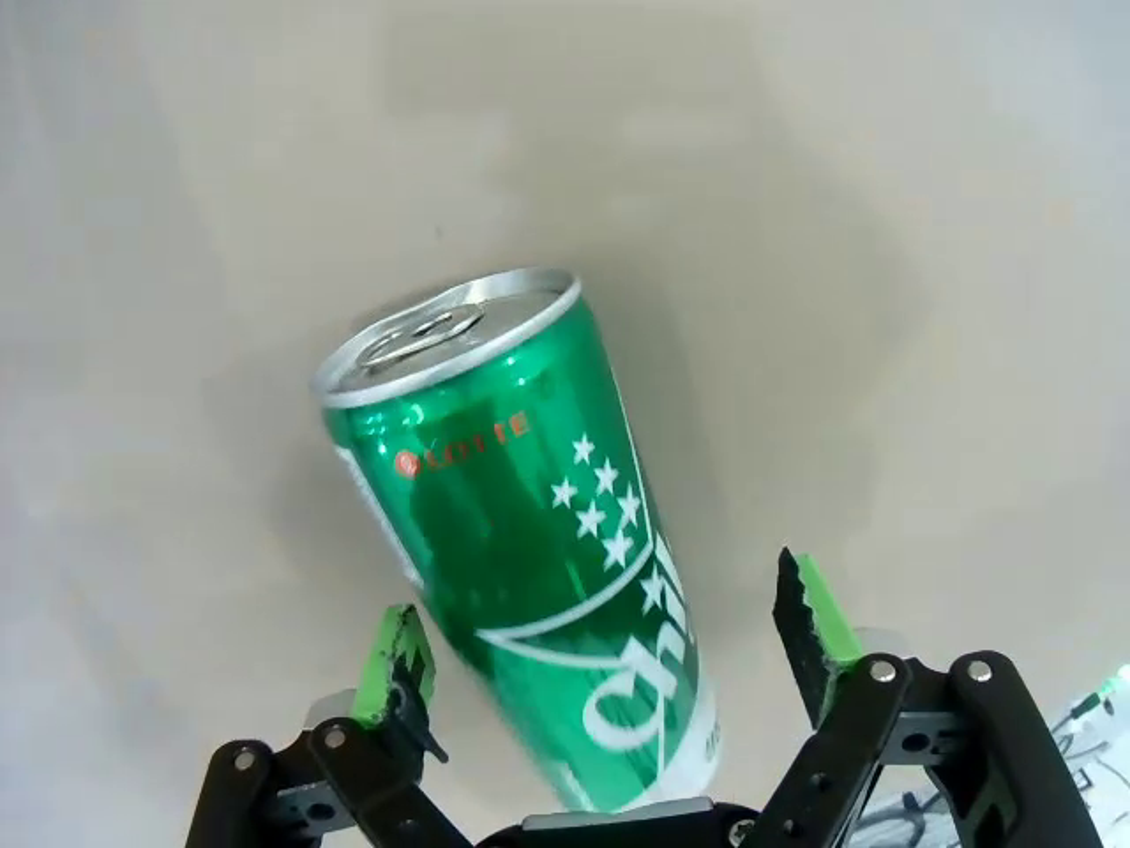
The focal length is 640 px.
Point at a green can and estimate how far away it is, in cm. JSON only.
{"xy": [477, 423], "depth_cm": 9.7}
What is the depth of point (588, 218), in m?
0.13
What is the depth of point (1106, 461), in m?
0.17
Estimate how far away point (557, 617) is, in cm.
10.9
